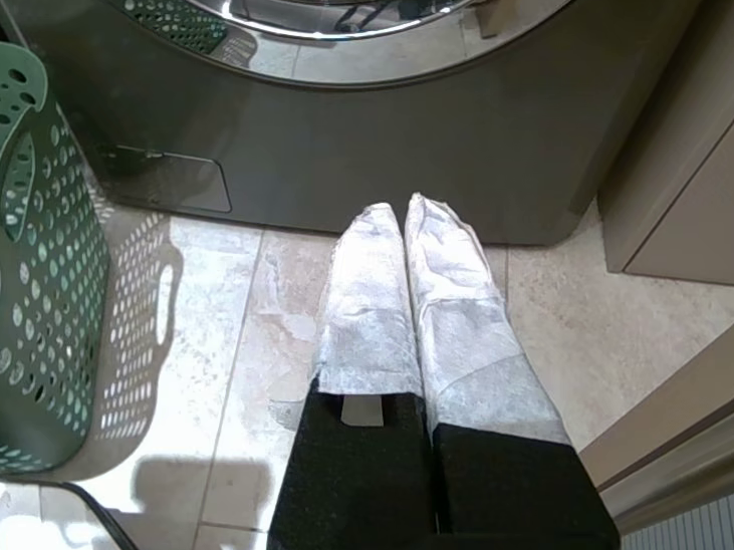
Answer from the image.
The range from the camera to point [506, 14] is 54.6 centimetres.
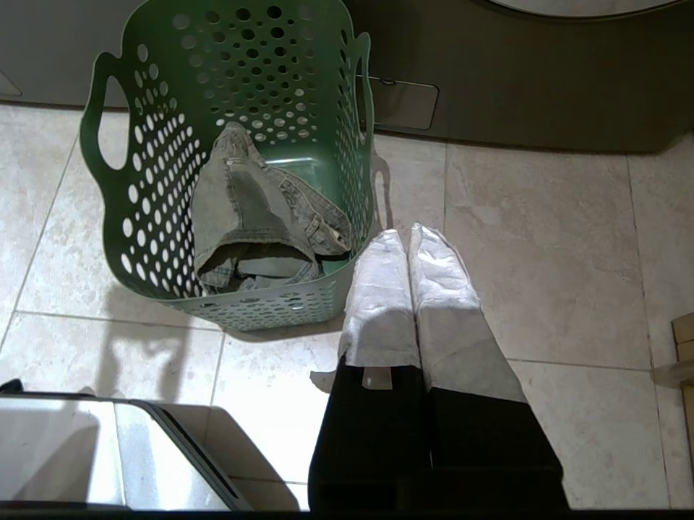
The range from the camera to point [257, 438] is 67.9 centimetres.
